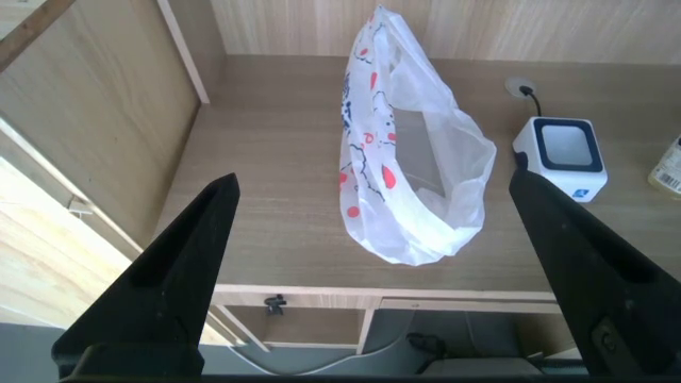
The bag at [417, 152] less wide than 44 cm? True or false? true
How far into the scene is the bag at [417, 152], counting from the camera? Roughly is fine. 56 cm
